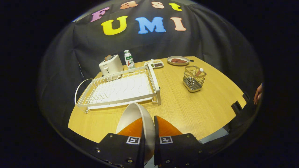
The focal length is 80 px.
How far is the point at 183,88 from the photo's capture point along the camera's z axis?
1.177 feet

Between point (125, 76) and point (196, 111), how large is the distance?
48.8cm

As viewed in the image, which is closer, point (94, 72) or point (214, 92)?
point (214, 92)

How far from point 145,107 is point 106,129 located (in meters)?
0.193

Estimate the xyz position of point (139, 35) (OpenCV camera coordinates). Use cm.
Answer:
(-13.3, -68.1, 67.8)

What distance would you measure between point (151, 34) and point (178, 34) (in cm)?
35.6

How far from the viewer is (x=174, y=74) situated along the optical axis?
0.502 meters

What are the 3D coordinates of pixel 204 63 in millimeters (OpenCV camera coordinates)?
(545, -278, 617)

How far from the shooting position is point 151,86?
1.280ft

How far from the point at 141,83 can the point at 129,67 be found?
0.204 meters

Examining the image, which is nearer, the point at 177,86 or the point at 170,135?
the point at 170,135

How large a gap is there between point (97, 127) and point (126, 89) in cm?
27.2

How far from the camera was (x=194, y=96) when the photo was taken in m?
0.297

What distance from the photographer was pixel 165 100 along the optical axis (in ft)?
1.025

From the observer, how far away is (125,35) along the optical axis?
636mm

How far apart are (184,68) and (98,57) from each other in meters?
0.939

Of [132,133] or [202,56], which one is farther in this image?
[202,56]

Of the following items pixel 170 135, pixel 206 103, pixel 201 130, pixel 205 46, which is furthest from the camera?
pixel 205 46

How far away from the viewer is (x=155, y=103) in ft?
0.995

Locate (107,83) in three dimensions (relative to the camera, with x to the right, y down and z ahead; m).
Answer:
(-0.302, -0.027, 0.474)

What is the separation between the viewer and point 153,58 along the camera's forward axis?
89.3 centimetres

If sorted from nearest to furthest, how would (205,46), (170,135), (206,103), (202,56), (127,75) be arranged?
1. (170,135)
2. (206,103)
3. (127,75)
4. (205,46)
5. (202,56)

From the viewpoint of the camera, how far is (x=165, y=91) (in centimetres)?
36.0
